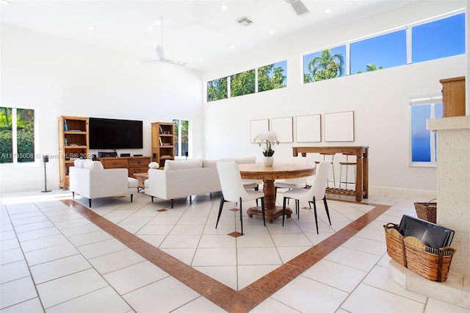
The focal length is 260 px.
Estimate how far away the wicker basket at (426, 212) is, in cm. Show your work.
Edge pixels: (433, 199), (433, 223)
True size ≈ 23.3 cm
Size in pixels = 223 − 199 = 24 px
Depth = focal length × true size / size in pixels = 260 × 23.3 / 24 = 252.4 cm
